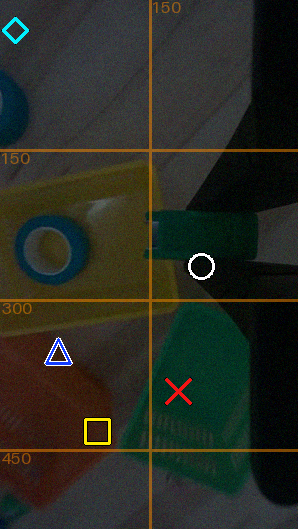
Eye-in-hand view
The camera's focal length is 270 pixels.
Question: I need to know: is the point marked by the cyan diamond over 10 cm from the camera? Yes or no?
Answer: Yes

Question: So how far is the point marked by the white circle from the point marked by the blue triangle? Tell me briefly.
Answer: About 23.5 cm.

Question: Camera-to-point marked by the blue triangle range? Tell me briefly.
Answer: 27.5 cm or so.

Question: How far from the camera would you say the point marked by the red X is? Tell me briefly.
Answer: Roughly 27.9 cm from the viewpoint.

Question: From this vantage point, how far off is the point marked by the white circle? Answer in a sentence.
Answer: It's 8.8 cm away.

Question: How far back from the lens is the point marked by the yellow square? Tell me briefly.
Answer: Looks like 26.2 cm.

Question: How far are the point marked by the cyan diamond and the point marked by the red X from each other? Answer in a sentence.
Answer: It comes to 36.5 cm.

